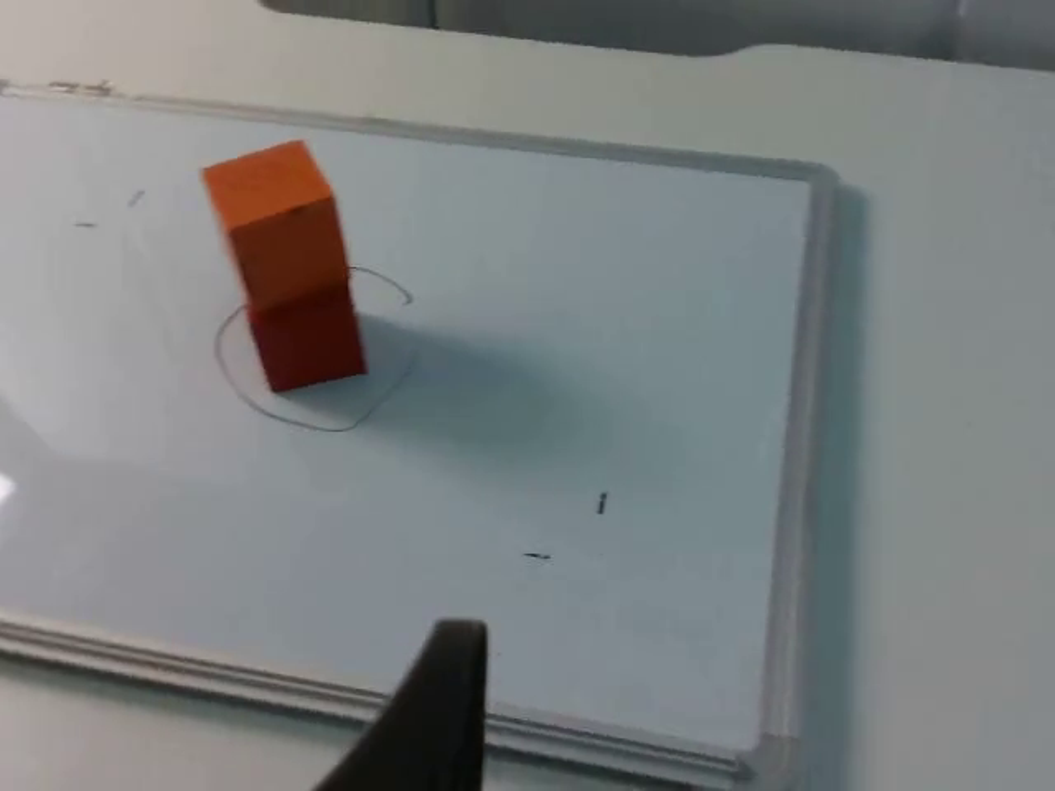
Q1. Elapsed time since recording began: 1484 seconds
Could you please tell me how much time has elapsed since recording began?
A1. 1484 seconds have elapsed since recording began.

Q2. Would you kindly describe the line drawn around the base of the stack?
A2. It is a thin, dark, roughly circular line with a gap in it.

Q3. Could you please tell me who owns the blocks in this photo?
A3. Sorry, the photo can't show that.

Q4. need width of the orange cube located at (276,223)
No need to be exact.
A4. ~5 cm

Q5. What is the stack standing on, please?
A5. A framed white board.

